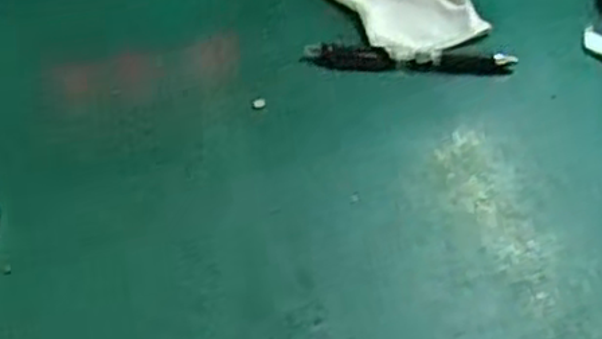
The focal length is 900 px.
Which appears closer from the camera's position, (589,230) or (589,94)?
(589,230)

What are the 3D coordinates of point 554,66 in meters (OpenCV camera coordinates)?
(0.180, -0.073, 0.667)

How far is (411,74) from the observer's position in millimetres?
669

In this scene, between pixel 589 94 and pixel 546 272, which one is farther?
pixel 589 94

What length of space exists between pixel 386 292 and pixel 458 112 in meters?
0.16

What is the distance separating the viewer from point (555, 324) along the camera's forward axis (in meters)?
0.52

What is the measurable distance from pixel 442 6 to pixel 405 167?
0.17m

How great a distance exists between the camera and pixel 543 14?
697 mm

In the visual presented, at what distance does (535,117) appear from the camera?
0.64 metres

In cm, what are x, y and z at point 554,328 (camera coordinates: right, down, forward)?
(14.2, 9.0, 52.0)

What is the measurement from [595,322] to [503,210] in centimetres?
9.2

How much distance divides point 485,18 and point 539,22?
1.56 inches

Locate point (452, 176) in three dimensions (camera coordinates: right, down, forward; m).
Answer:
(0.097, 0.005, 0.595)

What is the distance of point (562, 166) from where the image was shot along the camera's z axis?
0.61 meters

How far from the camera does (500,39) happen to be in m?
0.69

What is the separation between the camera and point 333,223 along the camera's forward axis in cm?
56.3

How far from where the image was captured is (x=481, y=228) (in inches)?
22.37

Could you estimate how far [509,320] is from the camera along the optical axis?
52.9cm

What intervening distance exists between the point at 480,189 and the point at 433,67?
4.71 inches

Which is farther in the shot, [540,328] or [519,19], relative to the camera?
[519,19]

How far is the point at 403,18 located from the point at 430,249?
22.2 centimetres
